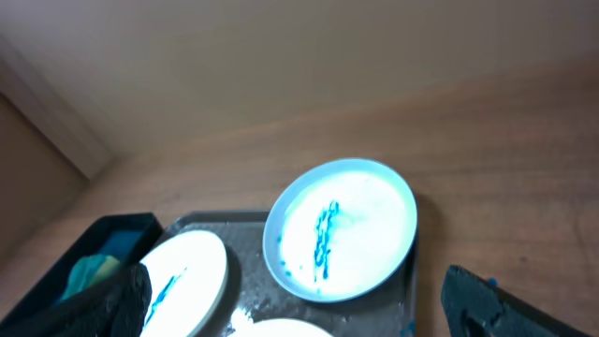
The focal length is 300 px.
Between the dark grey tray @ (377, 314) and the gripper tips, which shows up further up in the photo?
The gripper tips

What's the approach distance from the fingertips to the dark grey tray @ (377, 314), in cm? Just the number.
13.0

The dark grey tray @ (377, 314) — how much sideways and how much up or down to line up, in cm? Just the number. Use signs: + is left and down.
[-7.5, 17.3]

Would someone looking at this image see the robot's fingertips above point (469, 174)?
No

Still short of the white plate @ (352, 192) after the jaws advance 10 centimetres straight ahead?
Yes

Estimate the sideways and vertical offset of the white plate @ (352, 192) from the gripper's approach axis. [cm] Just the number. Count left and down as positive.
[-6.9, 11.9]

